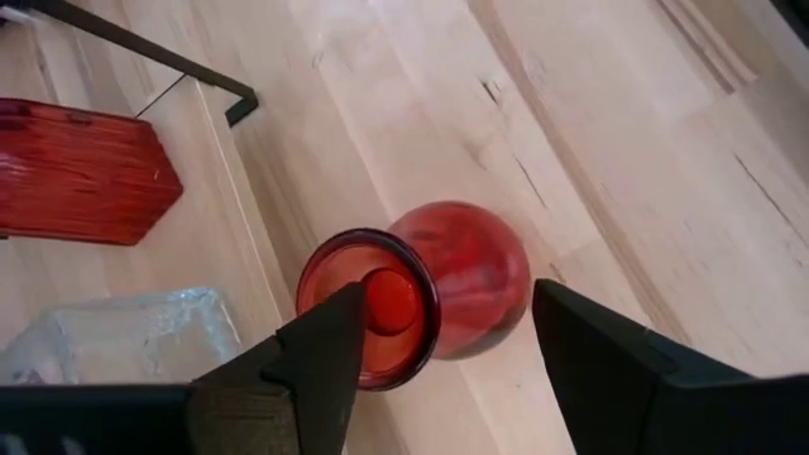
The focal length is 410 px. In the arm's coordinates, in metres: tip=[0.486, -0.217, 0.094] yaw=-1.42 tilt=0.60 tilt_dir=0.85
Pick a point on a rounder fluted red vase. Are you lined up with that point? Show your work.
Rounder fluted red vase: at (443, 271)
Spot straight below the gripper: (451, 297)
Offset right in the image ~ -0.010 m
Offset up in the image ~ 0.007 m
Image right, in the arm's axes = (cos(yaw), sin(yaw)) = (cos(-1.42), sin(-1.42)) = (0.150, -0.989)
Image up, in the arm's axes = (-sin(yaw), cos(yaw)) = (0.989, 0.150)
Move = offset right * image right + offset up * image up = -0.010 * (0.150, -0.989) + 0.007 * (0.989, 0.150) = (0.005, 0.011) m
New position = tip + move = (0.486, -0.217) + (0.005, 0.011) = (0.491, -0.206) m
Distance to move = sqrt(0.005**2 + 0.011**2) = 0.012 m
Lined up (within 0.02 m)? 0.012 < 0.02, so yes
